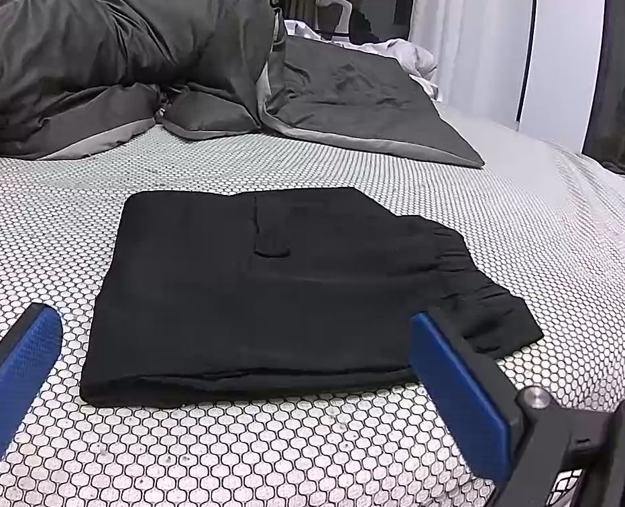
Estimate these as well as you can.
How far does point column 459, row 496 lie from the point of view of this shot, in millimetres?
approx. 201 millimetres
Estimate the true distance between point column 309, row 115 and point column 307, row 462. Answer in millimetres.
approx. 808 millimetres
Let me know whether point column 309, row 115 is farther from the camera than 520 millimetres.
yep
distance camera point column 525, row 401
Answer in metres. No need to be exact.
approx. 0.08 metres
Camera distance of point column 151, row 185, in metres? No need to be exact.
approx. 0.55 metres
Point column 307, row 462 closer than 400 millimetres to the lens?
yep
